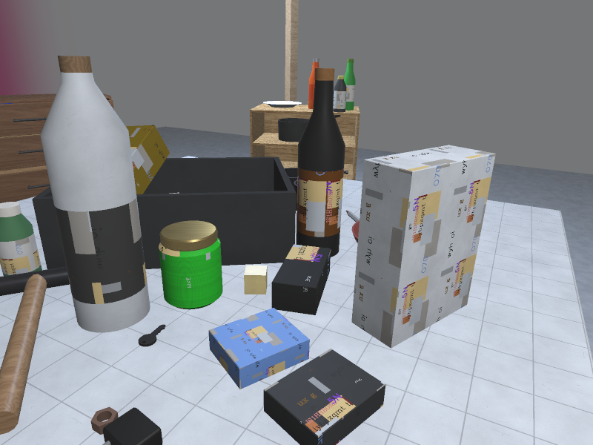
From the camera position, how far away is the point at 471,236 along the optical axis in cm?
52.9

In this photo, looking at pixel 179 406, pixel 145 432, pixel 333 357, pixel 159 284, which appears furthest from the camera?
pixel 159 284

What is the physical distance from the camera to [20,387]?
15.57 inches

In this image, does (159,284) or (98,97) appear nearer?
(98,97)

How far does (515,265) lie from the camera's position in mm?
701

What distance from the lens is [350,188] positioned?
1104 millimetres

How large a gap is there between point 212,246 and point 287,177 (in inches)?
9.35

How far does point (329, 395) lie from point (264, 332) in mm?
113

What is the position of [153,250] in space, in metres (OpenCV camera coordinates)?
(-0.223, 0.043, 0.652)

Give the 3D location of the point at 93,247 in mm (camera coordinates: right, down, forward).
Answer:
(-226, 28, 468)

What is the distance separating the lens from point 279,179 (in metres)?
0.777

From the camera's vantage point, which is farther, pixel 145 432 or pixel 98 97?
pixel 98 97

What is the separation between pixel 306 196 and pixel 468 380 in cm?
35.4

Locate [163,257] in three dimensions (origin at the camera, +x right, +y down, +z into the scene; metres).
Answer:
(-0.170, 0.045, 0.536)

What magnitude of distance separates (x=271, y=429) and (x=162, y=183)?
610mm

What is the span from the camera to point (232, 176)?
2.894 feet

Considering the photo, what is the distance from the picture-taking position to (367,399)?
0.381 m

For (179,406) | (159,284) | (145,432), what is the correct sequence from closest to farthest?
1. (145,432)
2. (179,406)
3. (159,284)

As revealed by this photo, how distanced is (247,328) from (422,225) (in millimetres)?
225

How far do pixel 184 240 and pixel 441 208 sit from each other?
307 mm

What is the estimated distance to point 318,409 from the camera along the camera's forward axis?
0.367 m

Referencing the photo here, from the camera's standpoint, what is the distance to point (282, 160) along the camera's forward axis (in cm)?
235.6
